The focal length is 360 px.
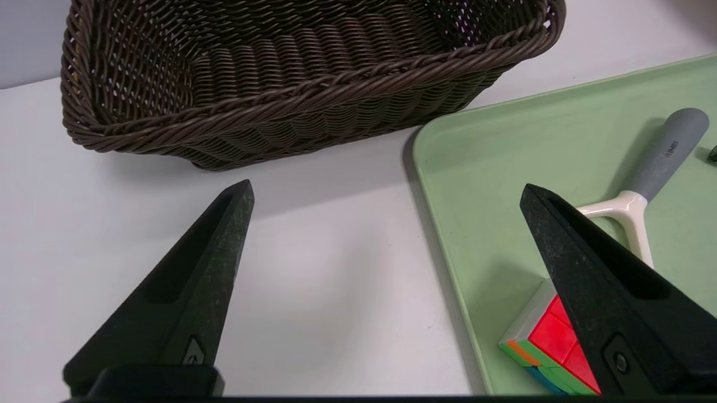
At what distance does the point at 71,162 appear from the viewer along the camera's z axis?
0.324 m

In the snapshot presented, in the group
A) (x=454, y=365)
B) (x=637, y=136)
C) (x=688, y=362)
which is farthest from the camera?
(x=637, y=136)

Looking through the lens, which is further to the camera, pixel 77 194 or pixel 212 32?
pixel 212 32

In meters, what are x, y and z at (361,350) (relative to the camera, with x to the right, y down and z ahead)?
(0.002, 0.093, 0.230)

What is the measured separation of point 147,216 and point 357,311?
187mm

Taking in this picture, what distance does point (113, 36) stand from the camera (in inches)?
9.91

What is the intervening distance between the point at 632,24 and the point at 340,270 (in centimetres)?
34.3

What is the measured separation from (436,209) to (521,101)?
0.114 metres

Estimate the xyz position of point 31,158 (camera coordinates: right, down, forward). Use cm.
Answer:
(-30.2, -4.3, 33.1)

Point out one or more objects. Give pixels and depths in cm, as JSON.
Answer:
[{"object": "white peeler", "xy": [655, 168], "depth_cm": 24.0}, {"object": "puzzle cube", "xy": [551, 341], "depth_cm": 16.8}]

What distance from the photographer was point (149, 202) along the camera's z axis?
296 mm

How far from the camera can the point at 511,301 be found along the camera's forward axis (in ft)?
0.759

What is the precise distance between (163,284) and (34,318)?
0.910ft

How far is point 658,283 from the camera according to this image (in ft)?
0.257

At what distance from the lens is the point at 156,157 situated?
0.316 m

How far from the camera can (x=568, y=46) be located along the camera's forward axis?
1.055 feet

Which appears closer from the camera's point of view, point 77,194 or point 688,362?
point 688,362

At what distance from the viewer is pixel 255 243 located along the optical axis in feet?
0.886
